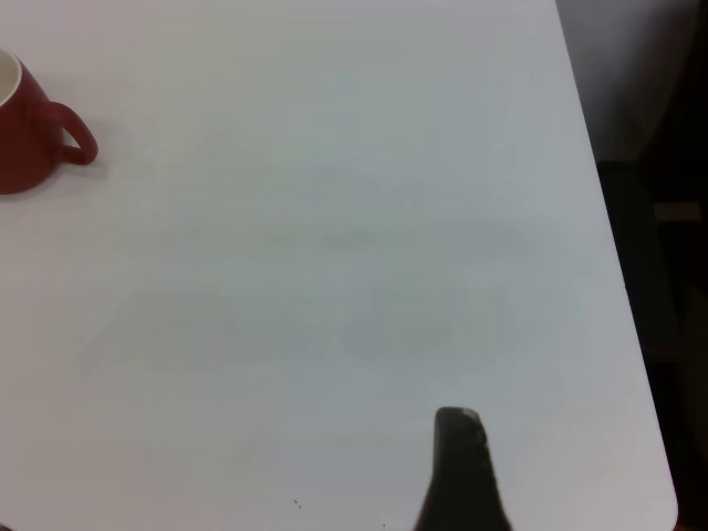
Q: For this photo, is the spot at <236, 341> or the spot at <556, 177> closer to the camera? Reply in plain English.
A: The spot at <236, 341>.
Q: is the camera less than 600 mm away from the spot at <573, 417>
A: yes
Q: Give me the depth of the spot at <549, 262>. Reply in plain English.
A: It's about 528 mm away.
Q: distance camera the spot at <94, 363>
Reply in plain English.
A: 479 mm, roughly.
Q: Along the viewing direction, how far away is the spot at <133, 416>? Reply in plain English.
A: About 462 mm from the camera.
